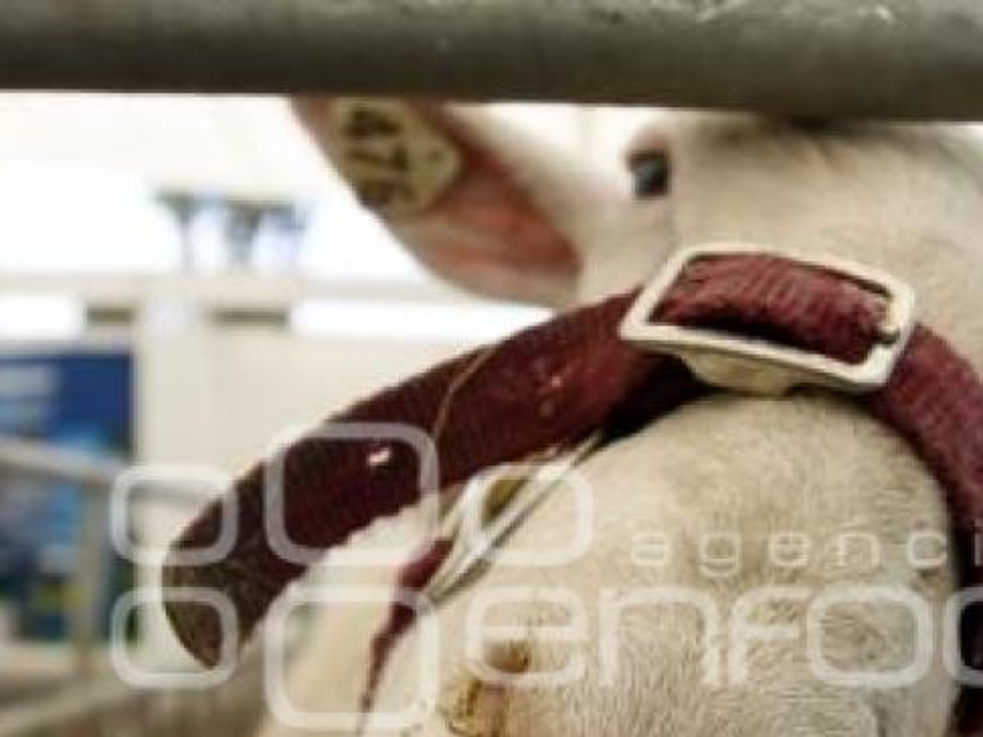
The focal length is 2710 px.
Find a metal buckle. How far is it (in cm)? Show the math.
Location: (759, 353)
Edge pixels: (621, 324), (907, 341)
Size in the image = sqrt((907 - 621)**2 + (341 - 324)**2) = 287 px
Actual size ~ 4.9 cm
Distance from the camera = focal length * actual size / size in the image = 2710 * 4.9 / 287 = 46.3 cm
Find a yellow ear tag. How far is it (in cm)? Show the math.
Location: (391, 156)
Edge pixels: (330, 108), (441, 193)
Size in the image = sqrt((441 - 330)**2 + (193 - 108)**2) = 140 px
Actual size ~ 3.2 cm
Distance from the camera = focal length * actual size / size in the image = 2710 * 3.2 / 140 = 61.9 cm
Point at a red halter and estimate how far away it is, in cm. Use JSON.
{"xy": [626, 395], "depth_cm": 47.7}
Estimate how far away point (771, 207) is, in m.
0.53
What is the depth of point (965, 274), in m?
0.52
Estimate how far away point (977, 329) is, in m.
0.51
